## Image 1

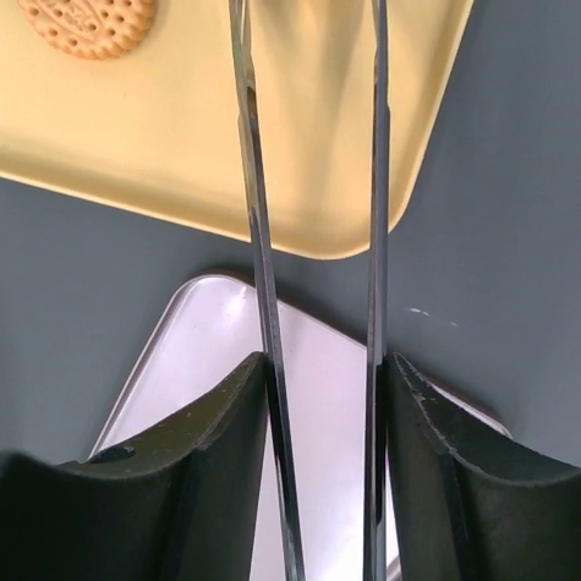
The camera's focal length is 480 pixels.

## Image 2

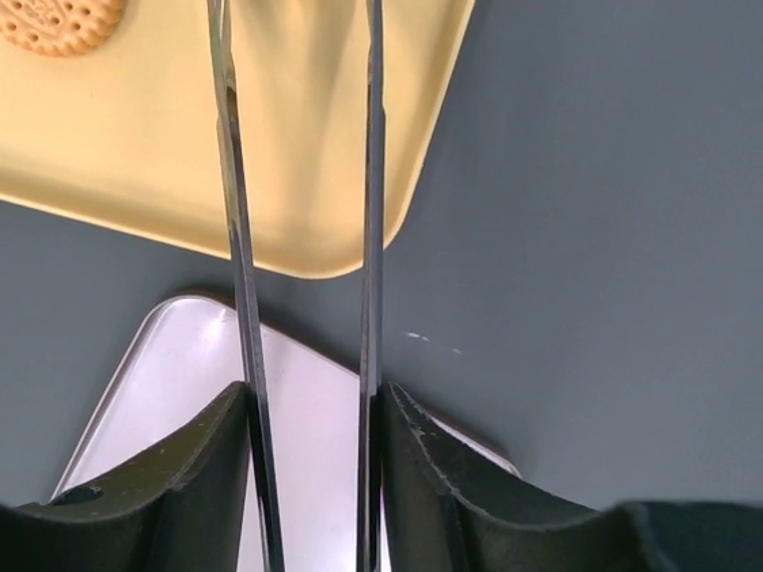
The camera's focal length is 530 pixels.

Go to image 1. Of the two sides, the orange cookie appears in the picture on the left.
